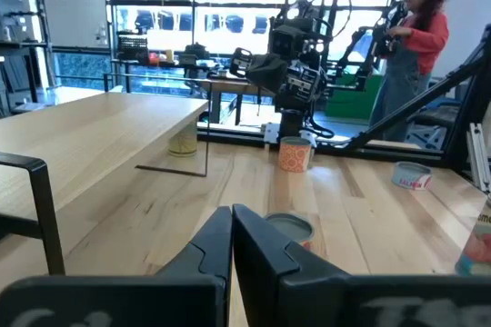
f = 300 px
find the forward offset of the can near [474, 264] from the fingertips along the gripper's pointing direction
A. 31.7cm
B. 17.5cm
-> B
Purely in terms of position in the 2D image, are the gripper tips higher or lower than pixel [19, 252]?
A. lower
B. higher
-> B
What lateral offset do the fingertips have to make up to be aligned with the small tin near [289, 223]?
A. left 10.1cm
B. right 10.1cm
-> B
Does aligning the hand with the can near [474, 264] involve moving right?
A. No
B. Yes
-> B
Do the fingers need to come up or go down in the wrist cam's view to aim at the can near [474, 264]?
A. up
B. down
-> B
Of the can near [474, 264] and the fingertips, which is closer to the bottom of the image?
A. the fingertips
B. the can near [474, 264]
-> B
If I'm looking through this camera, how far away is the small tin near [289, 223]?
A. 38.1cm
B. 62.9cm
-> A
